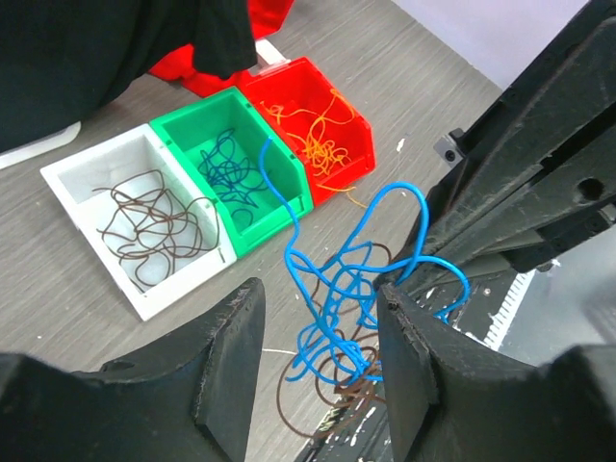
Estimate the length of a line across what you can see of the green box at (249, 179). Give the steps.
Actual span ≈ 18.1 cm
Endpoints: (198, 102), (282, 228)
Span in pixels = sqrt((282 - 198)^2 + (228 - 102)^2) = 151 px
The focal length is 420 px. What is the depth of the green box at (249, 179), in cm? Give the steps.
Distance from the camera = focal length * actual span / span in pixels = 420 * 18.1 / 151 = 50.3 cm
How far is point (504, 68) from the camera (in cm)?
79.1
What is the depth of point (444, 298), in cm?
57.4
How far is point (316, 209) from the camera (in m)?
0.576
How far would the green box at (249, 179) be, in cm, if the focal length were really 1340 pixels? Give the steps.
Distance from the camera = focal length * actual span / span in pixels = 1340 * 18.1 / 151 = 160.6 cm
